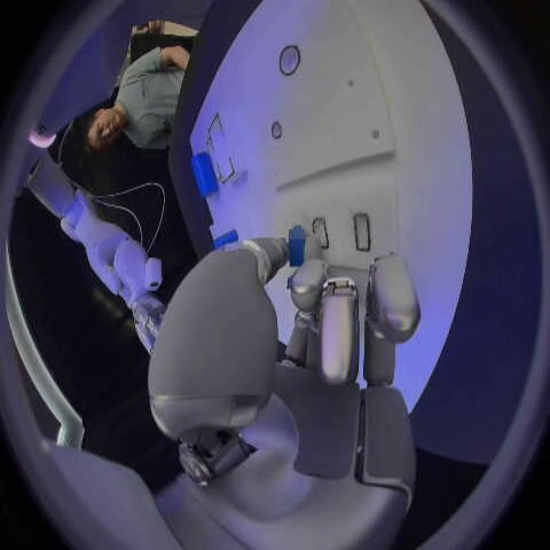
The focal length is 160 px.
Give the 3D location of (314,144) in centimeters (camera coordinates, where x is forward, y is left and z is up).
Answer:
(10.0, -2.8, 7.9)

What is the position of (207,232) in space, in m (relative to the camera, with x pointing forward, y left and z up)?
(0.372, 0.181, 0.088)

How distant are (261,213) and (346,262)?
0.111 m

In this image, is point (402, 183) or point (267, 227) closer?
point (402, 183)

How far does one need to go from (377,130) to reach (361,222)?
53mm

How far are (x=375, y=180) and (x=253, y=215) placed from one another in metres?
0.147

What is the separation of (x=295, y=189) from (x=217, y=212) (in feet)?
0.628

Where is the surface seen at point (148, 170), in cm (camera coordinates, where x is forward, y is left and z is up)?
(60.3, 71.5, 46.2)

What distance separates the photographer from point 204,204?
324 mm

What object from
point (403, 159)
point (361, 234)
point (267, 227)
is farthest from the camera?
point (267, 227)

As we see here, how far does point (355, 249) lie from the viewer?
0.113m

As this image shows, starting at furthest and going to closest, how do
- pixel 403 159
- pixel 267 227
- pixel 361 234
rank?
1. pixel 267 227
2. pixel 361 234
3. pixel 403 159

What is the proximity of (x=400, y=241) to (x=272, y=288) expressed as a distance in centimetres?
18.5

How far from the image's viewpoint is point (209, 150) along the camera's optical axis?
20.0cm

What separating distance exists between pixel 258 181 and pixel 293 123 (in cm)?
7.3

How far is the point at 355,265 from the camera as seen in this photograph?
0.118 metres

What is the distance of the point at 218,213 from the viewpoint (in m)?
0.270

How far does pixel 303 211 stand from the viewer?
0.450 feet

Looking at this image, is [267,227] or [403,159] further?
[267,227]

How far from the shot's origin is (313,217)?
5.16 inches

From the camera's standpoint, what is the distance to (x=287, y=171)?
0.128 meters

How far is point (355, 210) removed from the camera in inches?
3.97
